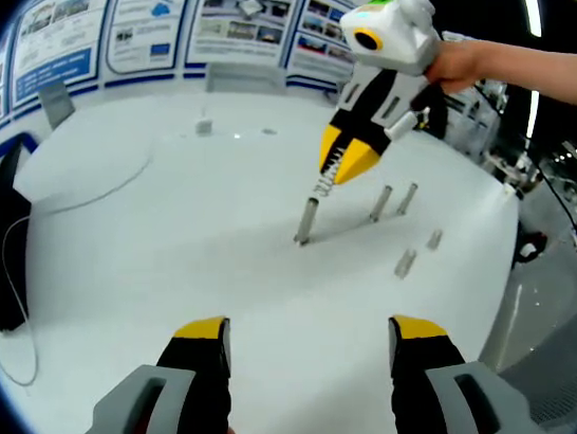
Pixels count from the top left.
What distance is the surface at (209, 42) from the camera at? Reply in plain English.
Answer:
The surface at (209, 42) is at a depth of 144.6 centimeters.
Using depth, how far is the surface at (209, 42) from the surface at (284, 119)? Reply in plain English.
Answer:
As the crow flies, the surface at (209, 42) to the surface at (284, 119) is 161.0 centimeters.
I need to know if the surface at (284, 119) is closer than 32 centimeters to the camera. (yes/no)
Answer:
No
